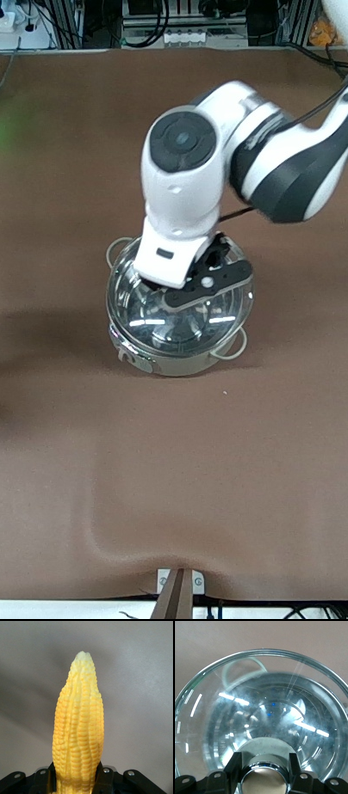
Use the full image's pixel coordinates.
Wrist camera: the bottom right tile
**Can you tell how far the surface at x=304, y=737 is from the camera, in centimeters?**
I'd say 26.2 centimeters.

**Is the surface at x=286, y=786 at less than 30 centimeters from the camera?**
yes

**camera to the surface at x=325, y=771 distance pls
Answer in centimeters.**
Around 23.2 centimeters.

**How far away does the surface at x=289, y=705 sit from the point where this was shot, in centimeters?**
Its depth is about 25.4 centimeters.

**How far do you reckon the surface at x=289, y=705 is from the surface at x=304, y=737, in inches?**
Around 2.2 inches, point to point.

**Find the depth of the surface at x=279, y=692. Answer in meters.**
It's about 0.246 meters away.

